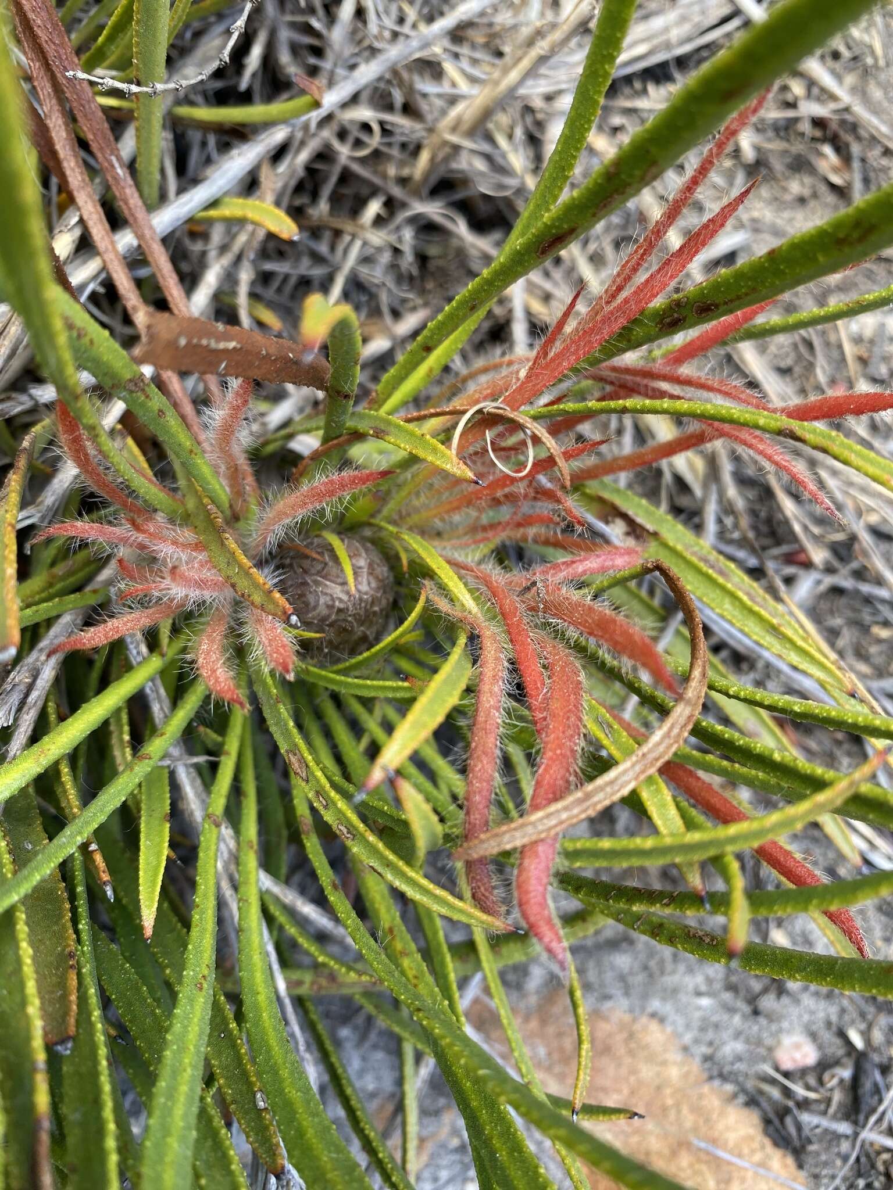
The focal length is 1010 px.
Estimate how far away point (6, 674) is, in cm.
25.8
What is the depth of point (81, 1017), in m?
0.214
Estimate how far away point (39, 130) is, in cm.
25.9
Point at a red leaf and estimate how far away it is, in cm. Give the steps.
Location: (548, 792)
Edges: (562, 974), (564, 650)
Size in pixels = √((564 - 562)² + (974 - 650)²) = 324 px
True size ≈ 6.5 cm
Distance = focal length · true size / size in pixels = 1010 · 6.5 / 324 = 20.3 cm
